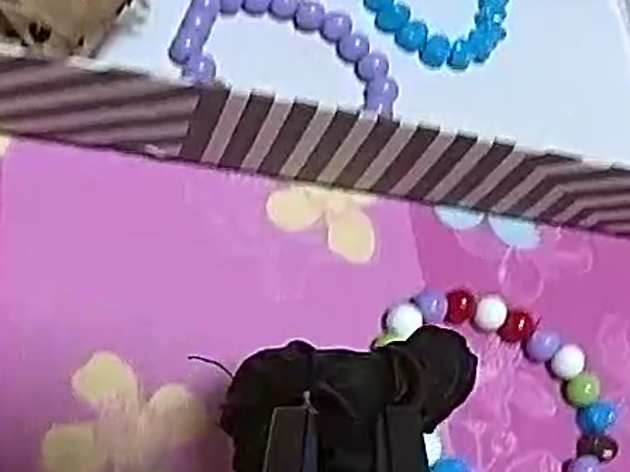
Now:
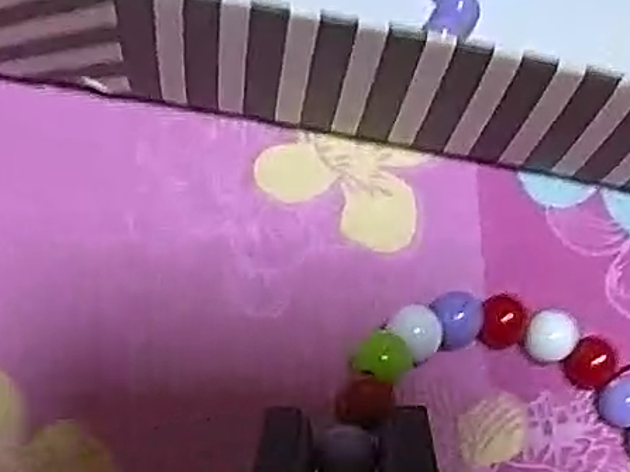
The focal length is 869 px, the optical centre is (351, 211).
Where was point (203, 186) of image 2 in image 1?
[234, 222]
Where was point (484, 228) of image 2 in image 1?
[418, 244]
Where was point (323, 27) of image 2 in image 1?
[333, 118]
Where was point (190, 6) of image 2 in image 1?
[251, 101]
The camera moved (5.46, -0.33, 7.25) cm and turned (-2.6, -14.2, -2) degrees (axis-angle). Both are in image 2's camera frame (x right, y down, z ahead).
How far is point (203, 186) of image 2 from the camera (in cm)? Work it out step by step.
Match in image 1: (234, 222)
Lens distortion: small
With the camera's turn undone = (234, 222) rotated by (2.6, 14.2, 2) degrees = (451, 182)
Disparity in x = 451 − 203 = 248 px
Pixels from centre = 451 − 351 = 100 px
Depth = (focal length × move right − pixels from centre × move ahead) ÷ disparity = (869 × 5.46 − 100 × 7.25) ÷ 248 = (4744.74 − 725) ÷ 248 = 4019.74 ÷ 248 = 16.2 cm
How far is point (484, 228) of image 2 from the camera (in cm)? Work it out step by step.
Match in image 1: (418, 244)
Lens distortion: small
With the camera's turn undone = (418, 244) rotated by (2.6, 14.2, 2) degrees = (643, 211)
Disparity in x = 643 − 484 = 159 px
Pixels from centre = 643 − 351 = 292 px
Depth = (focal length × move right − pixels from centre × move ahead) ÷ disparity = (869 × 5.46 − 292 × 7.25) ÷ 159 = (4744.74 − 2117) ÷ 159 = 2627.74 ÷ 159 = 16.5 cm
